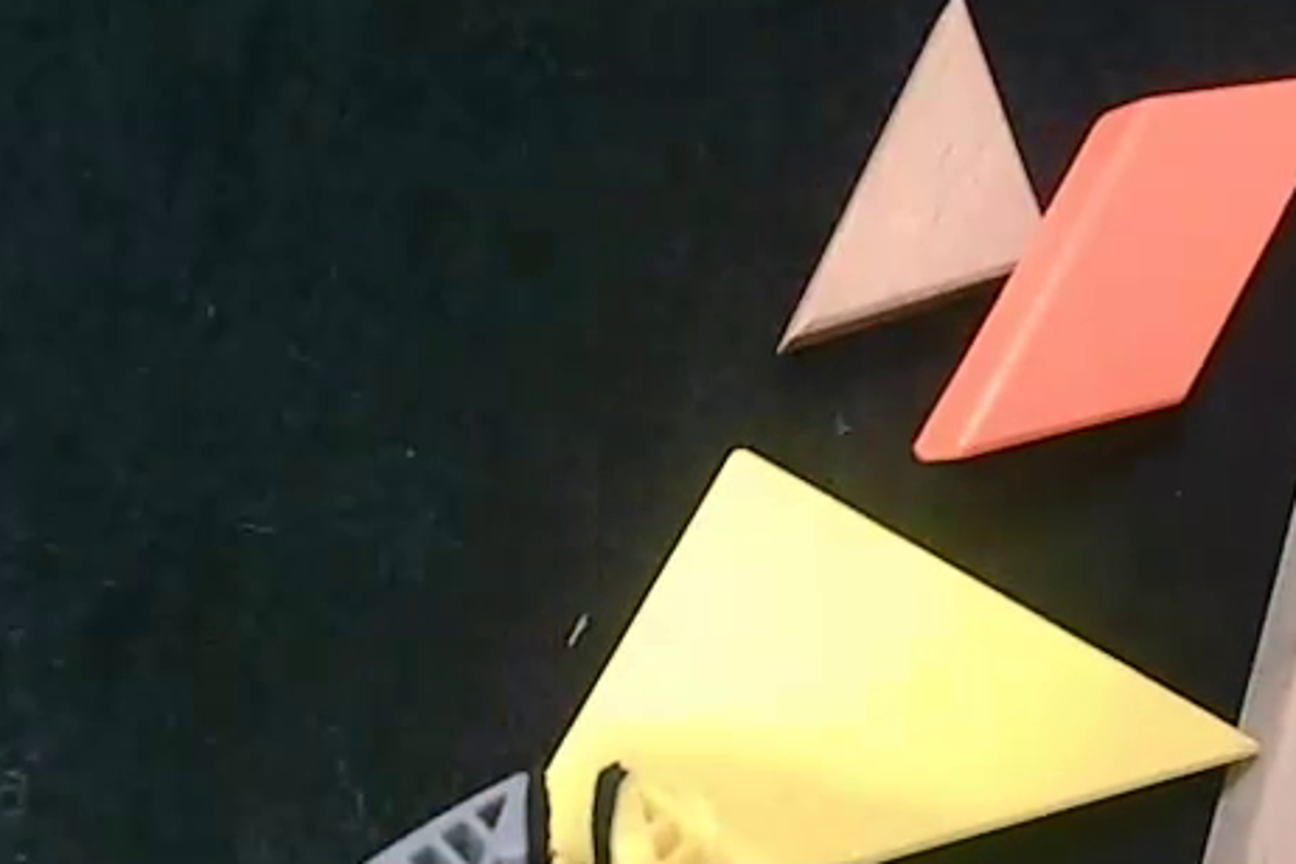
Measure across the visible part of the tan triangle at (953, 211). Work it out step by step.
Real size ≈ 2.1 cm
Edge pixels: (864, 168), (1023, 246)
Apparent size = √((1023 − 864)² + (246 − 168)²) = 177 px
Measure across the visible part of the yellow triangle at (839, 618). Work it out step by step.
Real size ≈ 4.2 cm
Edge pixels: (801, 481), (906, 851)
Apparent size = √((906 − 801)² + (851 − 481)²) = 385 px
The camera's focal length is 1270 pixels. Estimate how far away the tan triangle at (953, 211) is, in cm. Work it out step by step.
Distance = focal length × real size ÷ apparent size = 1270 × 2.1 ÷ 177 = 15.1 cm
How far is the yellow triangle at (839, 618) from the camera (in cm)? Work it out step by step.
Distance = focal length × real size ÷ apparent size = 1270 × 4.2 ÷ 385 = 13.9 cm
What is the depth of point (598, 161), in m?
0.15
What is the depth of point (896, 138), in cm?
15.1
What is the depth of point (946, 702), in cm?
13.8
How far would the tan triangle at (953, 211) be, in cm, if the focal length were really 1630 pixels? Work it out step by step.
Distance = focal length × real size ÷ apparent size = 1630 × 2.1 ÷ 177 = 19.3 cm
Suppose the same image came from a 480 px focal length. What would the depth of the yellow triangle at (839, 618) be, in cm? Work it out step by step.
Distance = focal length × real size ÷ apparent size = 480 × 4.2 ÷ 385 = 5.2 cm
